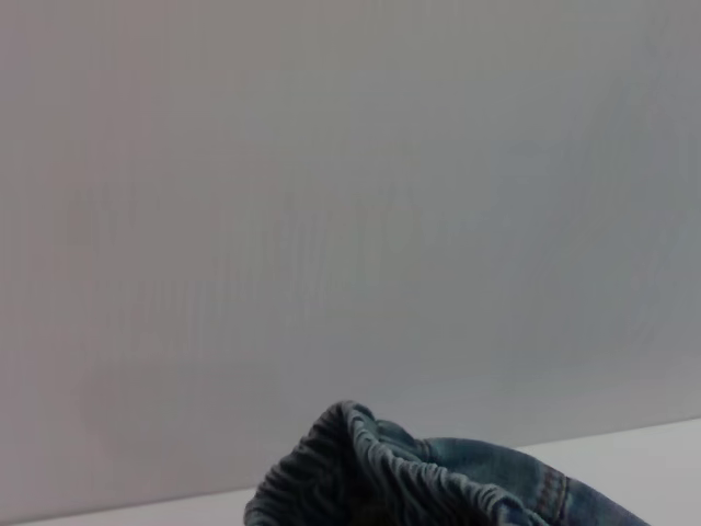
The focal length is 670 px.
Prompt: Compute the depth of pixel <473, 352> in camera coordinates.
Response: 410 mm

Prompt: Does pixel <475, 378> or pixel <100, 299> sit farther from the camera?
Response: pixel <475, 378>

Prompt: From the camera, how far is pixel <401, 333>?
Response: 385 mm

Prompt: pixel <324, 406> or pixel <356, 95> nearer to camera
Response: pixel <356, 95>

Prompt: Tell me the distance between the camera and pixel <375, 329>.
Response: 377 mm

